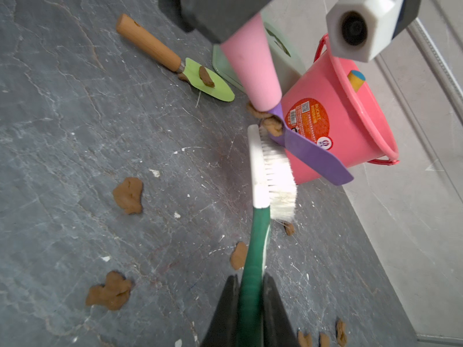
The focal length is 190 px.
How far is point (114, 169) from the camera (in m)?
0.196
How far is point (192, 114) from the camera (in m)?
0.293
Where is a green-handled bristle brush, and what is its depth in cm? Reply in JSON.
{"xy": [274, 186], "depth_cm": 11.9}
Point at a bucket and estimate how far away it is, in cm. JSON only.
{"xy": [337, 116], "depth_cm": 27.1}
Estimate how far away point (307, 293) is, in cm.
31.8
